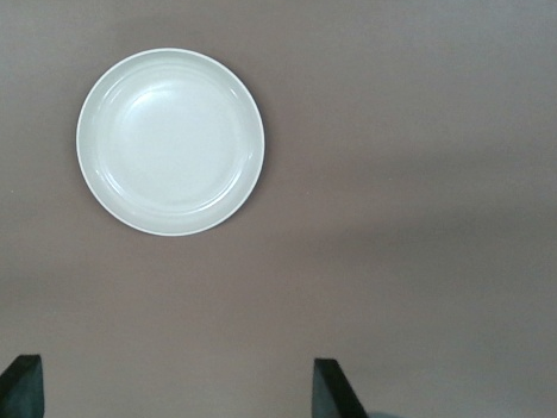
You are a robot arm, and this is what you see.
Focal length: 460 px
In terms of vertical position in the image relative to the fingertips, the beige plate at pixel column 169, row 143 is further up.
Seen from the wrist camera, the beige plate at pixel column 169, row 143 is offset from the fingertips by 33 mm to the left.
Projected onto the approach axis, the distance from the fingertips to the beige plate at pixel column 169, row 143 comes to 353 mm.
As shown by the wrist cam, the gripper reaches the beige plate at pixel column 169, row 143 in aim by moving up.
